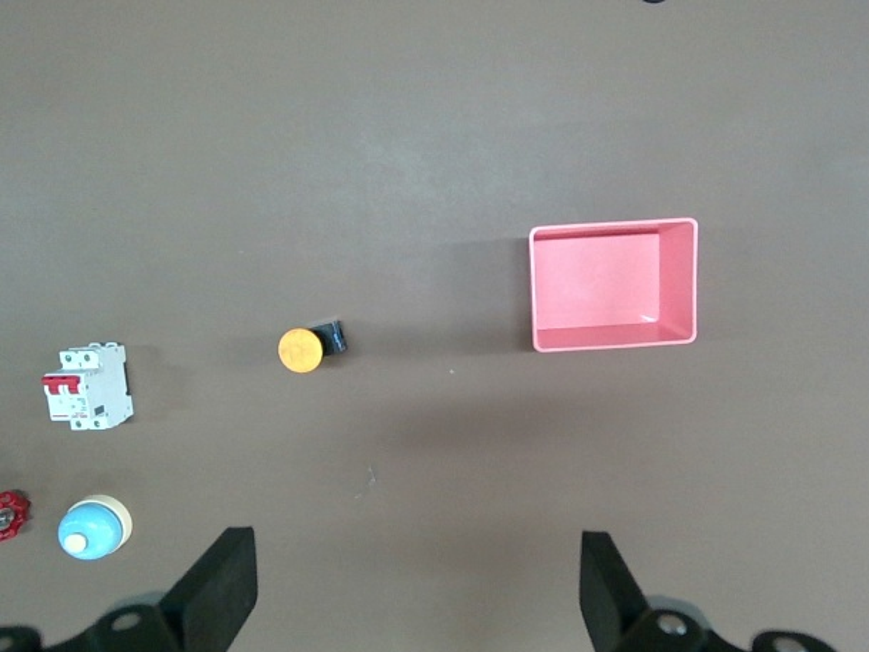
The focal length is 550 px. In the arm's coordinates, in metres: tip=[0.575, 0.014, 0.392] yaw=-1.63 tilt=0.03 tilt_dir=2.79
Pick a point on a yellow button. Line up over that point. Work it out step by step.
Yellow button: at (300, 345)
Going straight down, the gripper lands at: (448, 347)
Offset right in the image ≈ -0.127 m
Offset up in the image ≈ 0.016 m
Image right, in the arm's axes = (cos(yaw), sin(yaw)) = (cos(-1.63), sin(-1.63)) = (-0.059, -0.998)
Image up, in the arm's axes = (-sin(yaw), cos(yaw)) = (0.998, -0.059)
Move = offset right × image right + offset up × image up = -0.127 × (-0.059, -0.998) + 0.016 × (0.998, -0.059) = (0.023, 0.126) m
Goal = tip + move = (0.575, 0.014) + (0.023, 0.126) = (0.598, 0.140) m
Distance to move = √(0.023² + 0.126²) = 0.128 m
Lined up to begin with (within 0.02 m)? 0.128 ≥ 0.02, so no
